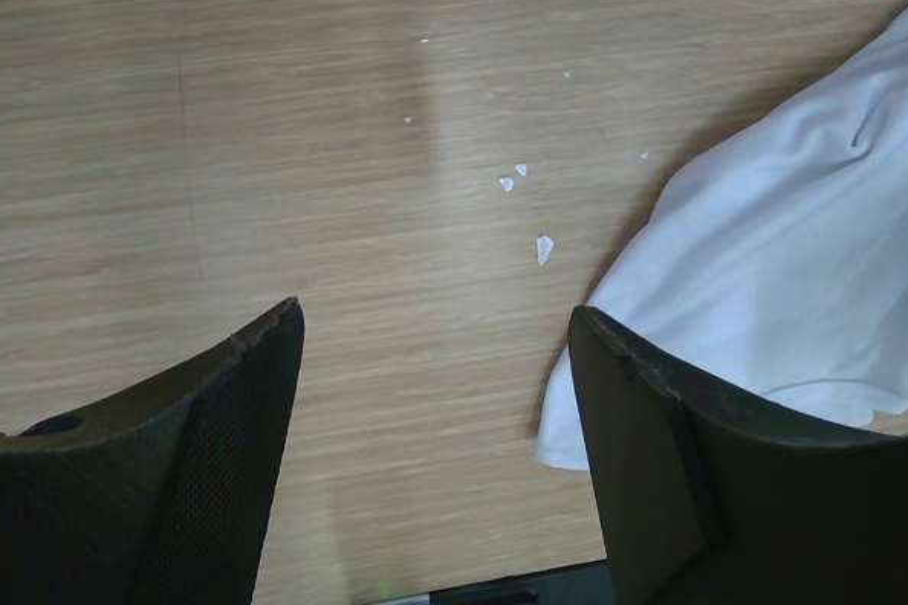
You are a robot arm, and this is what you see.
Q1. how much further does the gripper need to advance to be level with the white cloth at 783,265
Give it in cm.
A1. 12.0 centimetres or so.

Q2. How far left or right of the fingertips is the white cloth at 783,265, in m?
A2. That's 0.188 metres to the right.

